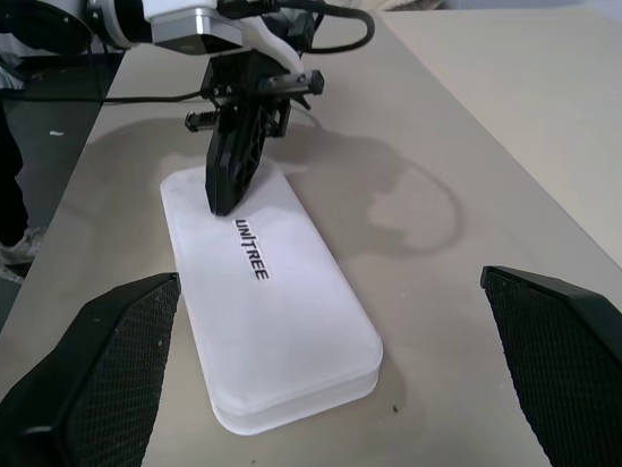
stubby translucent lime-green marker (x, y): Stubby translucent lime-green marker not found.
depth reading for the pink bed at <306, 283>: Not visible.
the case at <291, 325> depth estimate: 23.5 cm.
